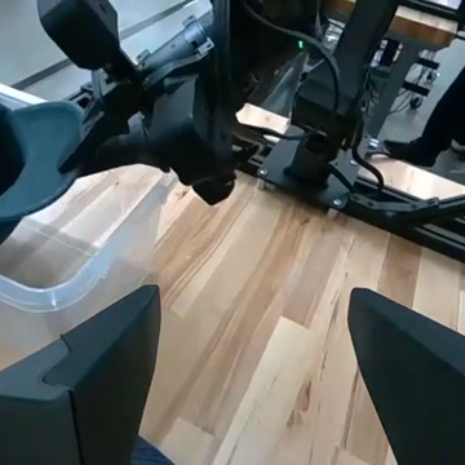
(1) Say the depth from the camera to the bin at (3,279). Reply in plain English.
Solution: Measured from the camera, the bin at (3,279) is 0.253 meters away.
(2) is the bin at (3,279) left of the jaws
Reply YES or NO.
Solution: YES
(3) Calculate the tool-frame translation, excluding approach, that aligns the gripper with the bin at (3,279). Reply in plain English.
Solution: In the gripper's own frame, pointing the fingers straight at the bin at (3,279) calls for a shift of 0.146 meters left and 0.056 meters down.
